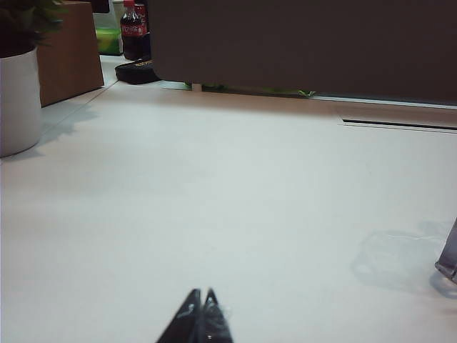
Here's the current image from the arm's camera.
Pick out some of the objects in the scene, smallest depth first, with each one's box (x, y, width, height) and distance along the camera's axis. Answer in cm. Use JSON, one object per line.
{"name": "green plant", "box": [0, 0, 62, 57], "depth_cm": 41.7}
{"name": "white plant pot", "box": [0, 49, 41, 108], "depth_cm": 43.8}
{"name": "brown cardboard box", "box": [37, 1, 67, 105], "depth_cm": 65.1}
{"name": "dark grey panel", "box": [149, 0, 308, 102], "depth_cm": 68.0}
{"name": "dark plastic part", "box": [115, 59, 45, 25], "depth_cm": 78.4}
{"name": "cola bottle", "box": [121, 0, 25, 61], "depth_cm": 94.2}
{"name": "green package", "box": [96, 29, 27, 27], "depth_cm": 100.9}

